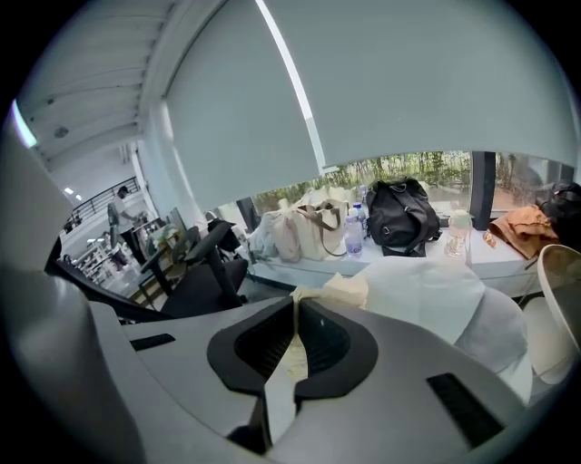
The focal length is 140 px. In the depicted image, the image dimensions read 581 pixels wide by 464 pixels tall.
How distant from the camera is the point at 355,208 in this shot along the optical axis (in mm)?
585

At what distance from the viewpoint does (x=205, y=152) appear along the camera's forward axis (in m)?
1.005

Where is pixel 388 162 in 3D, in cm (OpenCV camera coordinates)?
(54.9, -42.6, 69.6)

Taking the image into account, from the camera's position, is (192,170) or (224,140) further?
(192,170)

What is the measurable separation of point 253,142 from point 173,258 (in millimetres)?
1432

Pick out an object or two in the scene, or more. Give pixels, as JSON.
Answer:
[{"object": "bench", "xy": [475, 256]}]

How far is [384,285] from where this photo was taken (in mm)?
385

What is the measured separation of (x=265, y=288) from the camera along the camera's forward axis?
113.6 cm

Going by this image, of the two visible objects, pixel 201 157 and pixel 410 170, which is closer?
pixel 410 170

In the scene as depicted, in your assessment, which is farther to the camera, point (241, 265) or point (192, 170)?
point (192, 170)

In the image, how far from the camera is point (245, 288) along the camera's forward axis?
119.6 centimetres

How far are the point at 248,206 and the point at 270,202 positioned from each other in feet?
0.983

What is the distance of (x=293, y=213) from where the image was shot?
65.8 cm

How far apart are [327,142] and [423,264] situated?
2.095ft

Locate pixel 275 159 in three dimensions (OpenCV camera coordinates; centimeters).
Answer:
(-12.9, -42.1, 73.6)

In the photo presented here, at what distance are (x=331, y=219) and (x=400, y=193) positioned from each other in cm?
36.8

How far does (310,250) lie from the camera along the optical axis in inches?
26.42

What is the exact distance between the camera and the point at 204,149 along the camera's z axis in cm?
98.8
